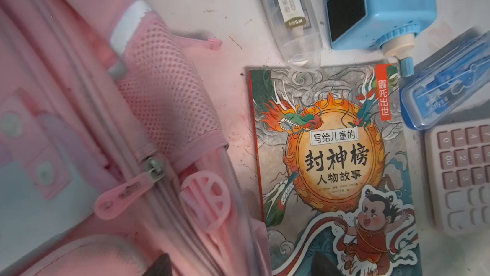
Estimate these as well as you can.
- lateral delta fingertips to the storybook
Give it in millimeters. A rough figure will do. Format: JSON Use signs: + is right.
- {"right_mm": 104}
- The gripper needs to line up with the blue compass case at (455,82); what side-to-side move does that take in millimeters? A rough figure will do. Format: JSON Use signs: + is right.
- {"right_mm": 257}
- Left/right offset of the blue sharpener with respect to the end effector in millimeters? A rough figure will do. Format: JSON Use signs: + is right.
- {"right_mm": 122}
